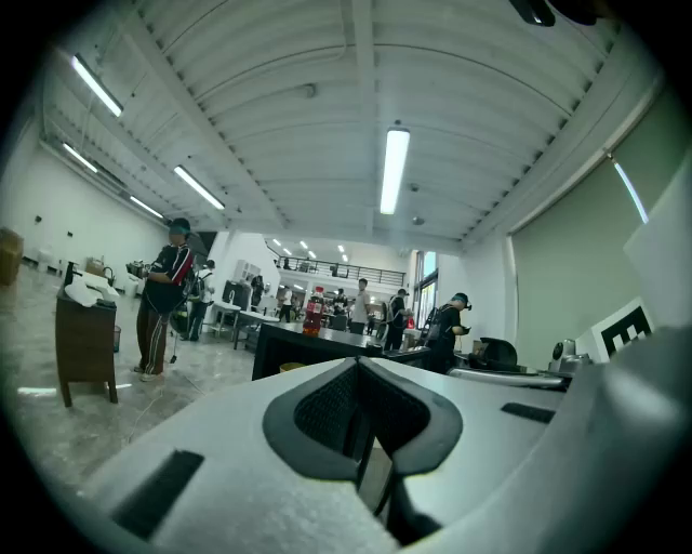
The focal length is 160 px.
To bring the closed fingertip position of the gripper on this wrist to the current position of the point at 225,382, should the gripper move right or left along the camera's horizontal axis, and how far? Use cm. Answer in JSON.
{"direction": "left", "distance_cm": 165.0}

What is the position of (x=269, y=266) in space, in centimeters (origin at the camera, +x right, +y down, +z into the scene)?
(-246.3, -29.2, 473.4)

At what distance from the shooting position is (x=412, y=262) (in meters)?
4.325

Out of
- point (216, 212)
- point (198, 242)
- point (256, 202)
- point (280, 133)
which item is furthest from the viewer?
point (198, 242)

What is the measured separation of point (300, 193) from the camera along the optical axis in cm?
242.7

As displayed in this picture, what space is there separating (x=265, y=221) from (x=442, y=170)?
3567 mm

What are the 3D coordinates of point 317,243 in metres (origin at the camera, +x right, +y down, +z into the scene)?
(-0.928, -0.924, 4.579)

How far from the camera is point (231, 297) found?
10.698 ft

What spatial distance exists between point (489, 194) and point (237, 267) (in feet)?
17.596

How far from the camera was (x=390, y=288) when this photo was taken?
4302mm

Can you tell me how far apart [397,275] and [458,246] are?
180.3 cm

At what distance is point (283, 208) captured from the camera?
114.02 inches

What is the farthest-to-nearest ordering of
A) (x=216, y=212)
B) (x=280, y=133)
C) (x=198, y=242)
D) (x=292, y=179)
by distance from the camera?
1. (x=198, y=242)
2. (x=216, y=212)
3. (x=292, y=179)
4. (x=280, y=133)

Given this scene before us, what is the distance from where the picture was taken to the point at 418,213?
2456 millimetres

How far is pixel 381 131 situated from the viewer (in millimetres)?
1278

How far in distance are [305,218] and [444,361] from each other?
3.326 meters

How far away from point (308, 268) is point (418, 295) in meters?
3.157

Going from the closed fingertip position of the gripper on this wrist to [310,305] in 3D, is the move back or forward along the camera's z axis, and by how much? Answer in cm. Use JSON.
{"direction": "forward", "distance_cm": 43.4}

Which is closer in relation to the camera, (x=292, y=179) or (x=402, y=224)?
(x=292, y=179)

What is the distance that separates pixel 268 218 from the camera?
129.00 inches

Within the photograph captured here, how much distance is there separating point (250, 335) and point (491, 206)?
192.33 inches

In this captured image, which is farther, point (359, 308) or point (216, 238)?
point (216, 238)

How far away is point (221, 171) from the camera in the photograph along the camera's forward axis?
1.945 meters

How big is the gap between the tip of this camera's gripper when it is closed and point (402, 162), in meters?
1.717

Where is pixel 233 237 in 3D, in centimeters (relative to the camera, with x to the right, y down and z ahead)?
(-289.9, -96.3, 350.4)

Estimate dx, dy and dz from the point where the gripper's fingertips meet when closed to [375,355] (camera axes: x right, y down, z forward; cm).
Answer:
(6.0, 15.4, 28.9)

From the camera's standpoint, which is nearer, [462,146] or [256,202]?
[462,146]
